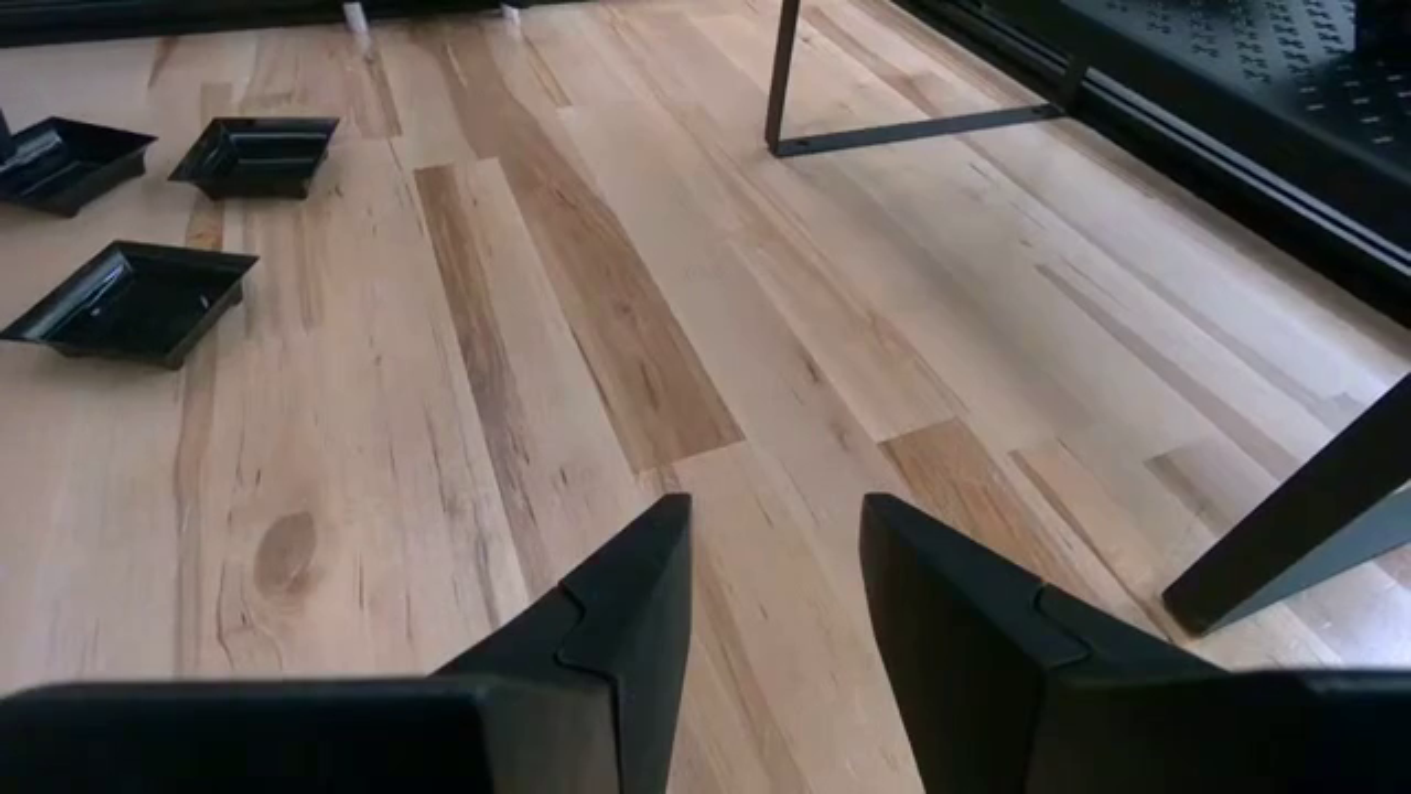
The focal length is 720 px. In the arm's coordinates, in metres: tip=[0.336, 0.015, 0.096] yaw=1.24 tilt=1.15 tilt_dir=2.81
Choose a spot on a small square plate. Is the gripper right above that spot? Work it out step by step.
Small square plate: at (71, 157)
Spot straight below the gripper: (766, 768)
Offset right in the picture ≈ -0.335 m
Offset up in the picture ≈ 0.268 m
Picture right, in the arm's axes = (cos(yaw), sin(yaw)) = (cos(1.24), sin(1.24)) = (0.325, 0.946)
Picture up, in the arm's axes = (-sin(yaw), cos(yaw)) = (-0.946, 0.325)
Move = offset right * picture right + offset up * picture up = -0.335 * (0.325, 0.946) + 0.268 * (-0.946, 0.325) = (-0.362, -0.230) m
Goal = tip + move = (0.336, 0.015) + (-0.362, -0.230) = (-0.026, -0.215) m
Distance to move = sqrt((-0.362)^2 + (-0.230)^2) = 0.429 m
Lined up (within 0.02 m)? 0.429 >= 0.02, so no
